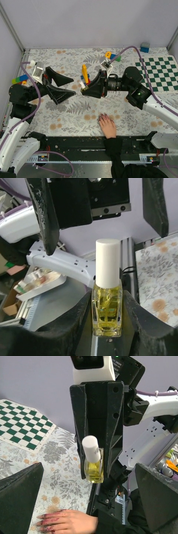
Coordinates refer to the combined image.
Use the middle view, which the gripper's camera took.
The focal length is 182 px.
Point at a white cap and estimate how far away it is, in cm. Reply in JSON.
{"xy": [108, 262], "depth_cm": 11.3}
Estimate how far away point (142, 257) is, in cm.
67.1
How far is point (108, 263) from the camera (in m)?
0.113
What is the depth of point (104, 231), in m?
0.768
